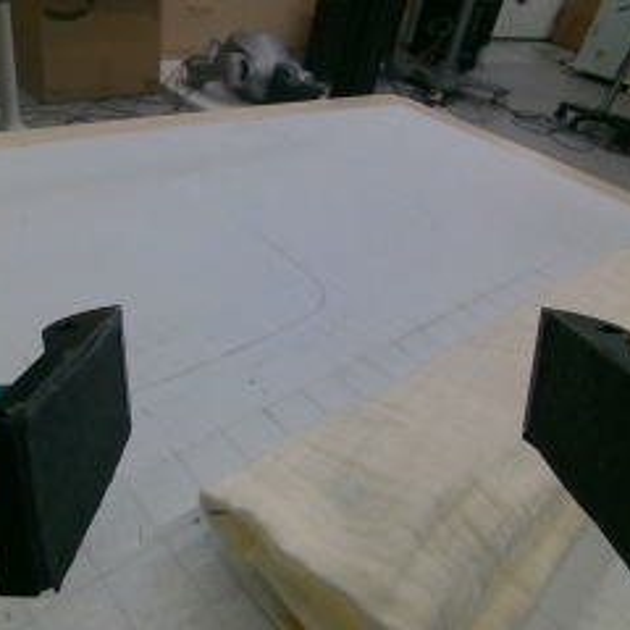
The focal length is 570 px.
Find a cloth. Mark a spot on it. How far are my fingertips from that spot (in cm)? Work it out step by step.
Where the fingertips would meet: pixel (322, 352), depth ≈ 11.4 cm
Cloth: pixel (402, 521), depth ≈ 14.5 cm
Ahead = object depth − fingertip depth = 14.5 − 11.4 = 3.1 cm
Right of the fingertips ≈ 2.3 cm
Down from the fingertips ≈ 4.5 cm
Straight-line distance = √(ahead² + right² + down²) = √(3.1² + 2.3² + 4.5²) = 5.9 cm
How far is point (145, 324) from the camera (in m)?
0.245
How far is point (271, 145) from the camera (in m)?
0.437
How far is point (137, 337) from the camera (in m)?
0.237
